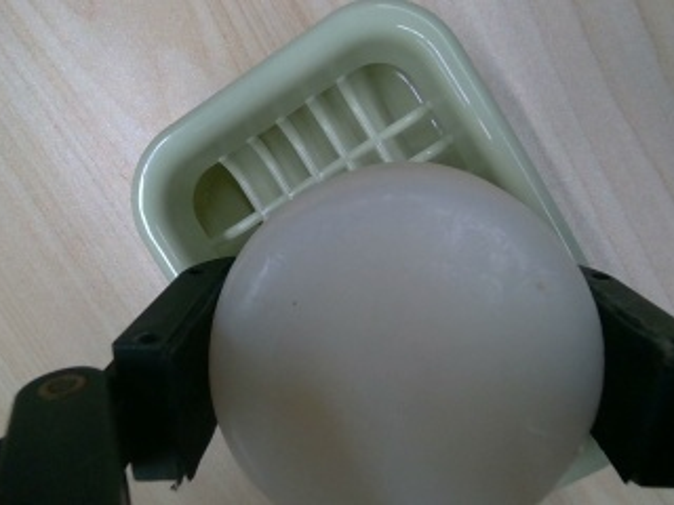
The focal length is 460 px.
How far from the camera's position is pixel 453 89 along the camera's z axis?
9.8 cm

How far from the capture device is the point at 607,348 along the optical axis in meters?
0.077

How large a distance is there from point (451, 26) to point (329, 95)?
0.043 metres

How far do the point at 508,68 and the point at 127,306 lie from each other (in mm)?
135

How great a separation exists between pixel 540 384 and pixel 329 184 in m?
0.046

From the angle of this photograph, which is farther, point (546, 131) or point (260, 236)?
point (546, 131)

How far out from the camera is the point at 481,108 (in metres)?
0.097

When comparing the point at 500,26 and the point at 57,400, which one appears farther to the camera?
the point at 500,26

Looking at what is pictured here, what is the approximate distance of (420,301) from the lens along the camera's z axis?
0.229 feet

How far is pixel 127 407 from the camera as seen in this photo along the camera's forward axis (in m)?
0.068

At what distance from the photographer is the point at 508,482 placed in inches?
2.86

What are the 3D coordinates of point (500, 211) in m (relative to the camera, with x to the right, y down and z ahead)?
(0.025, -0.006, 0.071)

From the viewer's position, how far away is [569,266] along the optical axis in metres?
0.072

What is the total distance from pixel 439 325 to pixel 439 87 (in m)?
0.056

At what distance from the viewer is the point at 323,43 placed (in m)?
0.098

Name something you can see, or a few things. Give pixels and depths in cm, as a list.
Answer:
- dish [321, 64]: 10.0 cm

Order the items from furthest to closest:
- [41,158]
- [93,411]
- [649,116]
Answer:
[41,158] → [649,116] → [93,411]

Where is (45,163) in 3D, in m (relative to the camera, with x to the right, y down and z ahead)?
(-0.091, -0.028, 0.144)
